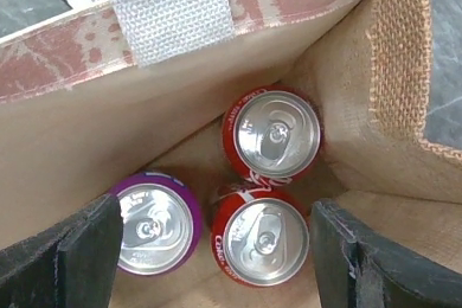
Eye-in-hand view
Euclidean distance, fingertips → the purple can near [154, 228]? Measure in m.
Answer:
0.137 m
